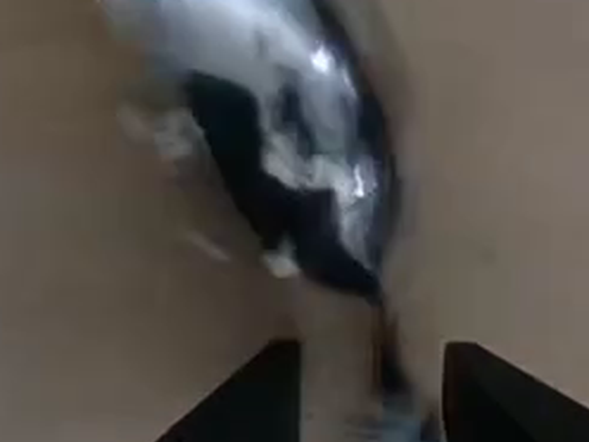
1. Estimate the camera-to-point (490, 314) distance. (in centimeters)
11.9 cm
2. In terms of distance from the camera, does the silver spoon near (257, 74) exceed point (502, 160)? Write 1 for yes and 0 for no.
0
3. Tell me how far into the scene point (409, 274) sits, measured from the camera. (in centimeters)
11.3 cm
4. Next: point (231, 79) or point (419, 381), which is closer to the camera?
point (231, 79)
